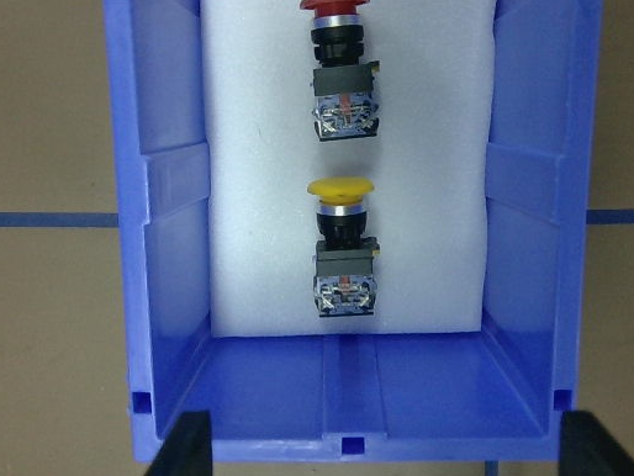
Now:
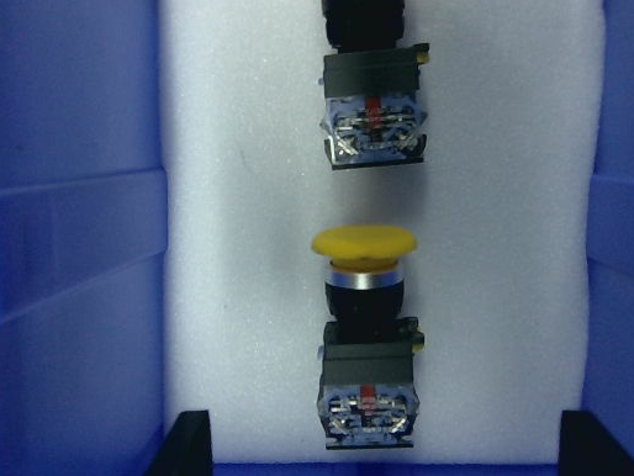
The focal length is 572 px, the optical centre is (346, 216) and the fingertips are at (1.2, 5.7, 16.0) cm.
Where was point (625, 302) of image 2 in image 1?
[510, 225]
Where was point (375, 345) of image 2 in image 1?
[348, 250]
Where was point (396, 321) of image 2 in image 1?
[362, 238]
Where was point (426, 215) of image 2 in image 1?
[380, 169]
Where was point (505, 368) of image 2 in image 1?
[433, 269]
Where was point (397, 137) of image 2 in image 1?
[360, 120]
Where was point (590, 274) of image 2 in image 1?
[487, 207]
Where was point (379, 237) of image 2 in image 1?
[350, 183]
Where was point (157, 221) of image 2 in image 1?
[204, 177]
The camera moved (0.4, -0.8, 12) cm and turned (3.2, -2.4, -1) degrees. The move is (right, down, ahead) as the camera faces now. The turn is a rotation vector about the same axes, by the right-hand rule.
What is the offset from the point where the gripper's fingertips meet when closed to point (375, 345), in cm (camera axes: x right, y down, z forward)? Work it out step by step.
In image 1: (348, 250)
Lens distortion: small
With the camera's turn undone = (348, 250) rotated by (-3.2, 2.4, 1) degrees = (371, 282)
Parallax in y = 282 − 345 = -63 px
Pixels from centre = 282 − 216 = 66 px
Depth = (focal length × move down − pixels from centre × move ahead) / parallax = (572 × (-0.8) − 66 × 12) / (-63) = (-457.6 − 792) / (-63) = -1249.6 / (-63) = 19.8 cm
Right of the camera = (x − centre x) × depth / focal length = (375 − 346) × 19.8 / 572 = 1.0 cm
Down from the camera = (y − centre y) × depth / focal length = (345 − 216) × 19.8 / 572 = 4.5 cm
From the fingertips = (right, down, depth) − fingertips = (1.0, 4.5, 19.8) − (1.2, 5.7, 16.0) = (-0.2, -1.2, 3.8) cm
Between the fingers? no
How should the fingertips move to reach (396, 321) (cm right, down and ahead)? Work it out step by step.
In image 1: (362, 238)
Lens distortion: small
With the camera's turn undone = (362, 238) rotated by (-3.2, 2.4, 1) degrees = (385, 271)
Parallax in y = 271 − 321 = -50 px
Pixels from centre = 271 − 216 = 55 px
Depth = (focal length × move down − pixels from centre × move ahead) / parallax = (572 × (-0.8) − 55 × 12) / (-50) = (-457.6 − 660) / (-50) = -1117.6 / (-50) = 22.4 cm
Right of the camera = (x − centre x) × depth / focal length = (396 − 346) × 22.4 / 572 = 2.0 cm
Down from the camera = (y − centre y) × depth / focal length = (321 − 216) × 22.4 / 572 = 4.1 cm
From the fingertips = (right, down, depth) − fingertips = (2.0, 4.1, 22.4) − (1.2, 5.7, 16.0) = (0.8, -1.6, 6.4) cm
Between the fingers? no
